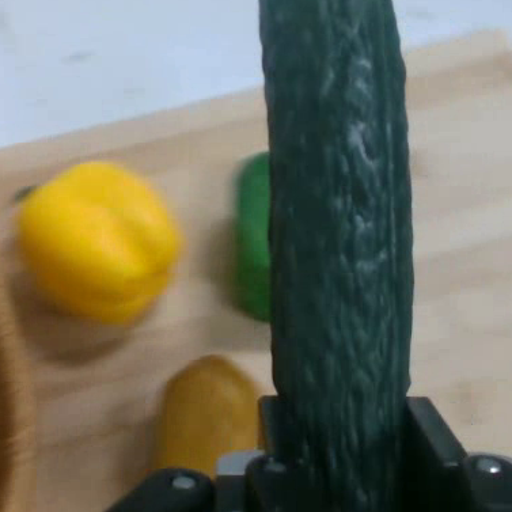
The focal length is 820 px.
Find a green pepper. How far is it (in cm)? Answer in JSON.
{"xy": [249, 234], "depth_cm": 41.7}
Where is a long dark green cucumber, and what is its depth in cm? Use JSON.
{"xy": [334, 228], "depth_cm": 15.3}
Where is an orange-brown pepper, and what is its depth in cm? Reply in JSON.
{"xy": [205, 409], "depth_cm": 37.3}
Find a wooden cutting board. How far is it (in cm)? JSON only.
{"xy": [509, 283], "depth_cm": 45.3}
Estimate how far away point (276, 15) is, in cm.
15.7
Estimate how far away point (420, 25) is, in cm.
53.8
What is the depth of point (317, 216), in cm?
15.3
